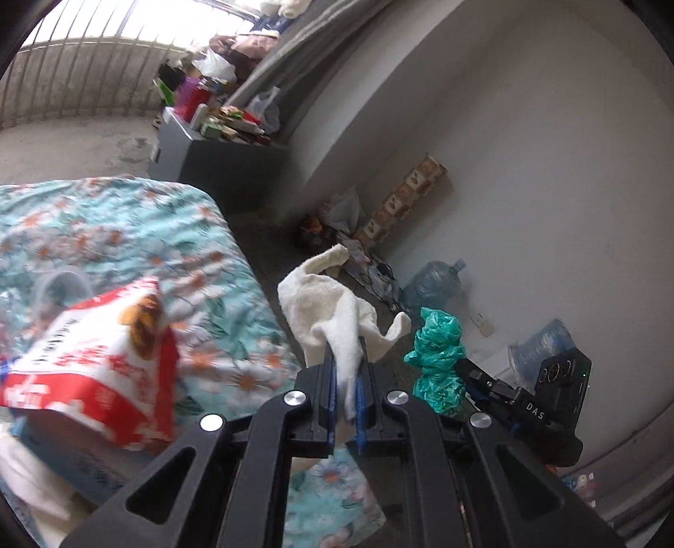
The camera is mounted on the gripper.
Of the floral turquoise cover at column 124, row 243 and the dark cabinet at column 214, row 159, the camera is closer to the floral turquoise cover.
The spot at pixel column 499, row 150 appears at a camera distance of 128 cm.
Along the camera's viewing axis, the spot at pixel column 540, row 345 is 118 cm out.
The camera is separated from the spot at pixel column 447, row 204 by 154 cm.
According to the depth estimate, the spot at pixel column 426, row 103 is 134 cm from the camera.
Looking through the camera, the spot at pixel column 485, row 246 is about 148 cm away.
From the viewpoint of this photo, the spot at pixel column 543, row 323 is 133 cm away.
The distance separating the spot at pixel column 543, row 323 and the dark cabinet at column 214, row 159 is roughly 204 cm.
